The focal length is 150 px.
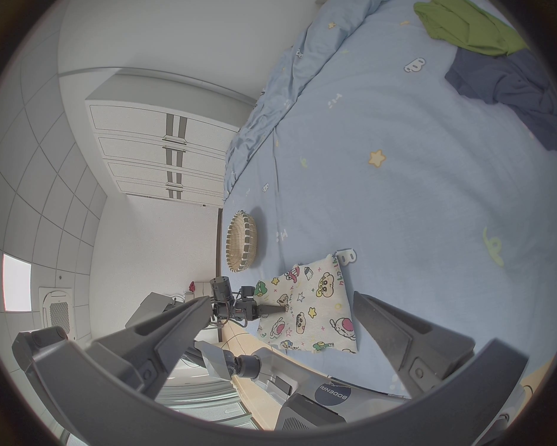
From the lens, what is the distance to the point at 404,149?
0.652 ft

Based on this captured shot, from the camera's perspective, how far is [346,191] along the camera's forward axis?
0.300 metres

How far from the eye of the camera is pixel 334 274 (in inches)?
10.67

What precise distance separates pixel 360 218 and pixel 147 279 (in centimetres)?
365.5

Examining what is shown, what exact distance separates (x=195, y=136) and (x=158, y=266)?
2691mm

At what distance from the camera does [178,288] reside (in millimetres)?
2623

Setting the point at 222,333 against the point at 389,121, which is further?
the point at 222,333

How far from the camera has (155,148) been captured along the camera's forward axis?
3.938 ft

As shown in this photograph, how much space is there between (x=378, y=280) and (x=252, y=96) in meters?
1.861

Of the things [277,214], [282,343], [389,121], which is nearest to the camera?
[389,121]

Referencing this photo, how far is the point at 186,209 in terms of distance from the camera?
2991 mm

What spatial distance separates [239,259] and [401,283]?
669mm

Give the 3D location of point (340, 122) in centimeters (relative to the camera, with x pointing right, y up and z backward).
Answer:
(15.4, 24.8, -32.5)

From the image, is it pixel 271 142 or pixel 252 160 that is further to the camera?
pixel 252 160

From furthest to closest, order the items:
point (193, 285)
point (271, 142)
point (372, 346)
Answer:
point (193, 285) > point (271, 142) > point (372, 346)

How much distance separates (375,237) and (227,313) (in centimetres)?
39.4

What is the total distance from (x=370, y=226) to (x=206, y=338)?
3.778 m

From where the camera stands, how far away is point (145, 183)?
5.405 feet

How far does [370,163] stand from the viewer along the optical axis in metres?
0.257

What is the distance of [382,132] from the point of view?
0.233 m

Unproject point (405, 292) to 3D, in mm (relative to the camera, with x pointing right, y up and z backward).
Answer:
(188, -103, -175)

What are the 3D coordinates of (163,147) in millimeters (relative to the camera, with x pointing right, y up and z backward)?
(-1150, 750, -1214)

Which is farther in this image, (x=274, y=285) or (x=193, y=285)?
(x=193, y=285)
